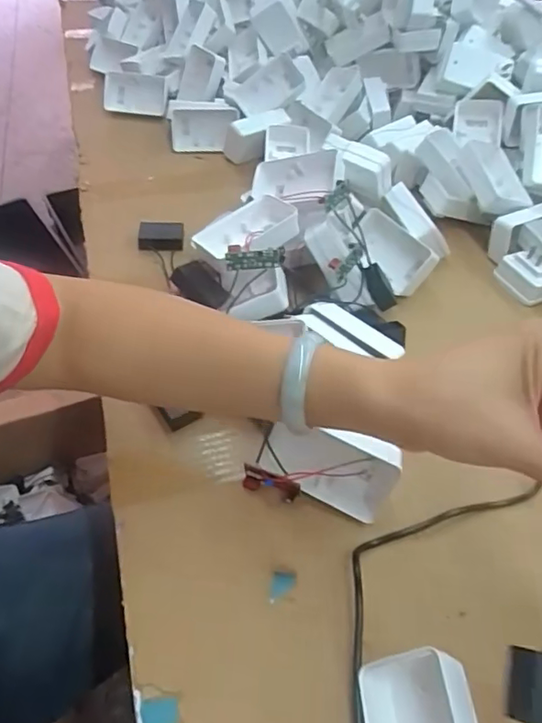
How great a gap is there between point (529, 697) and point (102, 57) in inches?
36.74

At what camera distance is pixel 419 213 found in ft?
1.904

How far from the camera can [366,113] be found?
73.0 centimetres

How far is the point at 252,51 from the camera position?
2.497 ft

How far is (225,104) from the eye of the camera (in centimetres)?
71.0

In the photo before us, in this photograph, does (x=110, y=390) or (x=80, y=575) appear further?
(x=80, y=575)

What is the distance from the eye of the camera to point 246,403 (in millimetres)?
333

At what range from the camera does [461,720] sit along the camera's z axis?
30.0 centimetres

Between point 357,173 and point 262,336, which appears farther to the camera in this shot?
point 357,173

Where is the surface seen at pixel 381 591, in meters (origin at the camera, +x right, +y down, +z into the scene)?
(0.071, 0.147, 0.377)

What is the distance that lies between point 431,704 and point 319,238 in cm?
33.9

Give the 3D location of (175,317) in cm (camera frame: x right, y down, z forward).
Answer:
(-5.8, -2.8, 32.9)

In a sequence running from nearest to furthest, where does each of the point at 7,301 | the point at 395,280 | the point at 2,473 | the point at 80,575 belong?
the point at 7,301 → the point at 80,575 → the point at 395,280 → the point at 2,473

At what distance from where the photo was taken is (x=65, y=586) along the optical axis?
1.635 ft

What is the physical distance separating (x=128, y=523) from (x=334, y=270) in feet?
0.852

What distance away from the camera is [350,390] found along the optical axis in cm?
28.4

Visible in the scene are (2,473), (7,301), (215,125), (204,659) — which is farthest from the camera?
(2,473)

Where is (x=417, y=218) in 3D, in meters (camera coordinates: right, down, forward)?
(0.154, -0.153, 0.576)

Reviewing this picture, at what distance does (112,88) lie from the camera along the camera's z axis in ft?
2.525

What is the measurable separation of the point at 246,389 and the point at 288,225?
0.215m

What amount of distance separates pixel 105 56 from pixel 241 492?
74.7 cm

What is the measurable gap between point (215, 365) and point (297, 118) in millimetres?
528

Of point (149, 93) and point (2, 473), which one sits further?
point (2, 473)
